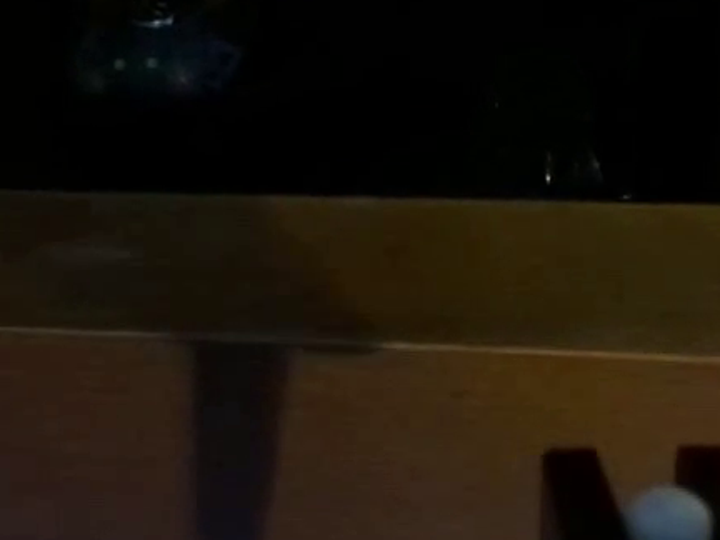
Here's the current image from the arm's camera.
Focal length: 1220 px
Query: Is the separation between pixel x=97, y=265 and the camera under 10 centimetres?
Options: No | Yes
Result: No
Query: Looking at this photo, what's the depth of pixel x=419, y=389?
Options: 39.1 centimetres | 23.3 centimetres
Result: 23.3 centimetres
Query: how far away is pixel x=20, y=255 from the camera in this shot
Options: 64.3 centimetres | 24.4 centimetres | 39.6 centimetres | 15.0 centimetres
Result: 24.4 centimetres
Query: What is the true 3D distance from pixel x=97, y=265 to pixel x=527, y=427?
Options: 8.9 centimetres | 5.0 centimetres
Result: 8.9 centimetres
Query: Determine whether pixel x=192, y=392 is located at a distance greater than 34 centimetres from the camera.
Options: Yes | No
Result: No
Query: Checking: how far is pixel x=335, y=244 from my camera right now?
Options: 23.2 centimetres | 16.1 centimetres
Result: 23.2 centimetres
